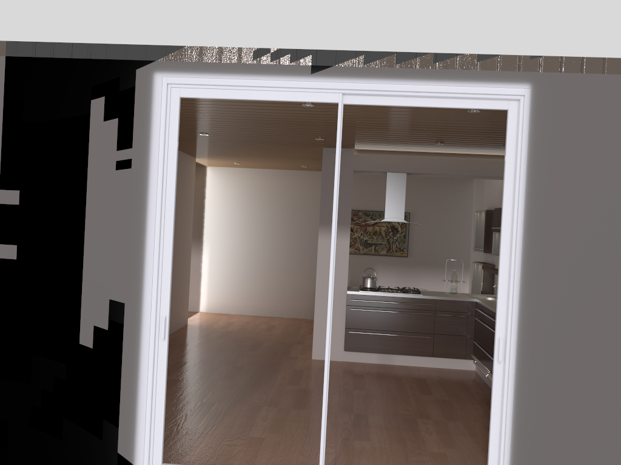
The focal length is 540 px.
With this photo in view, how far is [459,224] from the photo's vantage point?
9.59 metres

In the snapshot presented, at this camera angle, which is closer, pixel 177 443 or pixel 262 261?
pixel 177 443

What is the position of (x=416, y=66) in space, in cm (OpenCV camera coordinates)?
(65, -103, 333)

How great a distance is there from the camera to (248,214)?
388 inches

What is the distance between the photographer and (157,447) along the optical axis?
3495 mm

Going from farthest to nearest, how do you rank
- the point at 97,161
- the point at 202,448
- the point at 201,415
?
the point at 201,415
the point at 202,448
the point at 97,161

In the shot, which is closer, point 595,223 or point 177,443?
point 595,223

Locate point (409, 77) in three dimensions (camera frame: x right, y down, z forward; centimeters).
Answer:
(61, -96, 333)

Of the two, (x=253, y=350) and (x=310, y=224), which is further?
(x=310, y=224)

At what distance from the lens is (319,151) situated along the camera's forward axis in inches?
282

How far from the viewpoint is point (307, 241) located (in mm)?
9795

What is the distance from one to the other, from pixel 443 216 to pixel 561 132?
6407 mm

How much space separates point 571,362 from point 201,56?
298 cm

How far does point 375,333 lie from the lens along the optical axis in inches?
263

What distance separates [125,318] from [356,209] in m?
6.64

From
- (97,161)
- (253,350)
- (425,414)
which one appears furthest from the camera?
(253,350)

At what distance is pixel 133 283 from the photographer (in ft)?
11.4

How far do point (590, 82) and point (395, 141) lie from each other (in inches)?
116

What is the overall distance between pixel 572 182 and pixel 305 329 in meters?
6.13

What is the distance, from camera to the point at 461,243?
9590 millimetres

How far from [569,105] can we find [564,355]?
60.0 inches

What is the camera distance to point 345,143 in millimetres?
6379

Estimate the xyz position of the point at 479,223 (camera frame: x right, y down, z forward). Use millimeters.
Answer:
(2427, -135, 7729)
